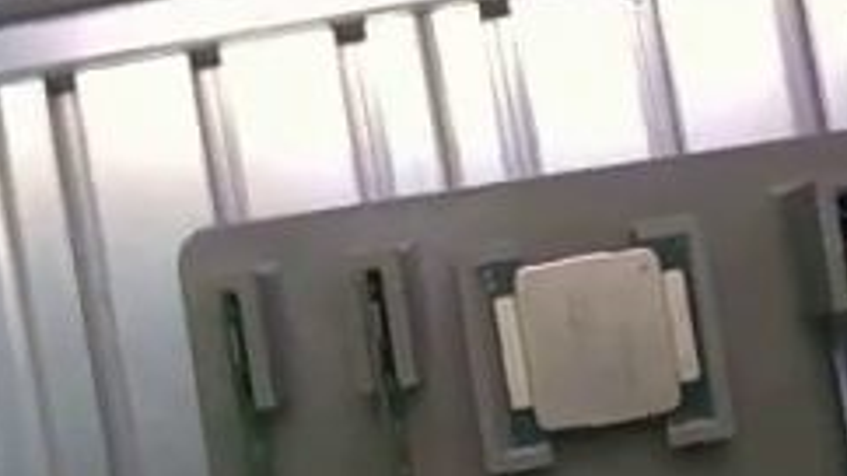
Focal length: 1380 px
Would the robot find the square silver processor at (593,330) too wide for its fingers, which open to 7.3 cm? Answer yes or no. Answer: no
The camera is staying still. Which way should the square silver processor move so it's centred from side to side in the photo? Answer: left
